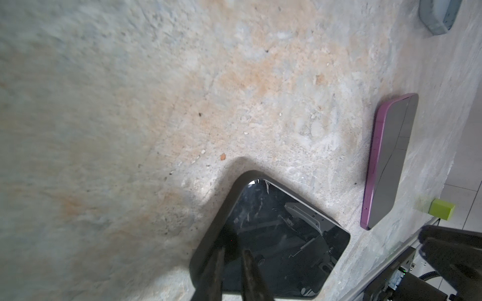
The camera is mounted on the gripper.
If the black phone at pixel (281, 234) and the purple-edged phone at pixel (388, 156) were both pushed rightward across the camera's view, which of the purple-edged phone at pixel (388, 156) or the black phone at pixel (281, 234) would be in the lead?
1: the black phone
2: the purple-edged phone
=> 2: the purple-edged phone
Would a camera move just long enough to touch the purple-edged phone at pixel (388, 156) be too short to touch the black phone at pixel (281, 234)?
1: no
2: yes
=> 1: no
If a scanner read the photo column by column starting from the right, which would it reach first: the black phone at pixel (281, 234) or the purple-edged phone at pixel (388, 156)?
1: the purple-edged phone
2: the black phone
=> 1: the purple-edged phone
